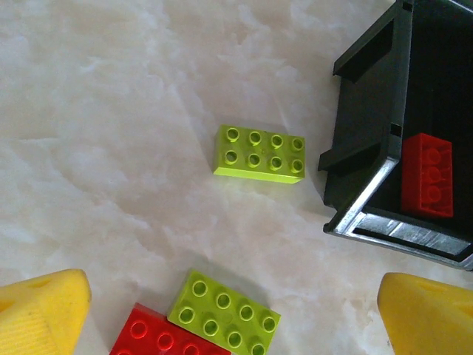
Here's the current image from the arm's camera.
Which way would a fan aimed from the cropped red brick near (159, 339) at the binned red brick near (428, 175) push the air, right or left as seen by the camera?
Right
Suppose the cropped red brick near (159, 339) is dragged straight away from the binned red brick near (428, 175). Which way does it move in the camera's view, left or right?
Left
